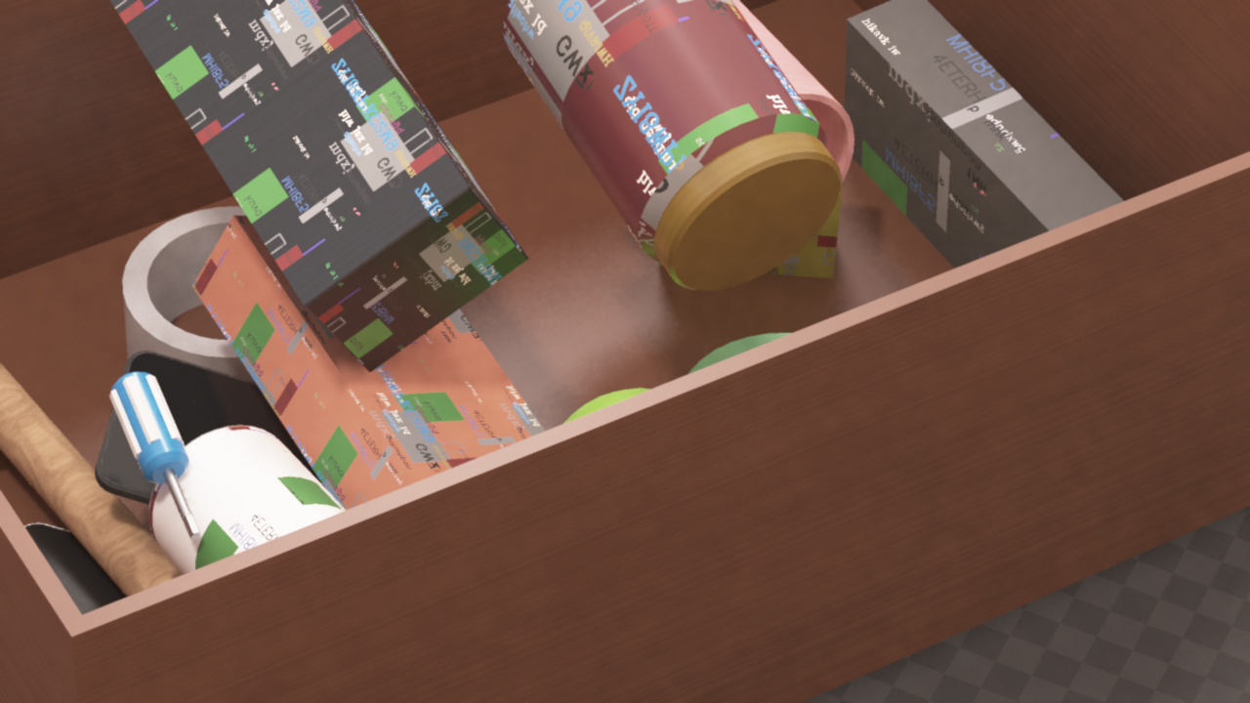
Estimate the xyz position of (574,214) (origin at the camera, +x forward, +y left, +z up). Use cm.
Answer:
(189.9, 2.4, 6.5)

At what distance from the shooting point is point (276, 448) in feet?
5.38

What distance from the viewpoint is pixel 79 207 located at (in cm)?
185.0

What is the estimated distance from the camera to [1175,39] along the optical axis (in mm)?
1769

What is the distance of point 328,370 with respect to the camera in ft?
5.42

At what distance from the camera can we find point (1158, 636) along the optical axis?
172.7 cm

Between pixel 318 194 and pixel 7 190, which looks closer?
pixel 318 194

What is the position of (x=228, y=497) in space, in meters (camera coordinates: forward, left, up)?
(1.608, 0.159, -0.058)

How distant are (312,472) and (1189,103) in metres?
0.42

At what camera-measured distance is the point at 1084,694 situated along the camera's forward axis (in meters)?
1.70

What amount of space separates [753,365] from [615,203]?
13.7 centimetres

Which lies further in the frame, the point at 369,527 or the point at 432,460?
the point at 432,460

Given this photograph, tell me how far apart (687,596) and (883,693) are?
13.9 cm

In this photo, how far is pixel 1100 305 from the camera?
1.62 meters

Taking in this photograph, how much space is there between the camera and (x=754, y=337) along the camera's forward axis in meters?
1.81

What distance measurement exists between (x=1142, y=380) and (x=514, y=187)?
1.211 feet

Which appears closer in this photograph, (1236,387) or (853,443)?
(853,443)
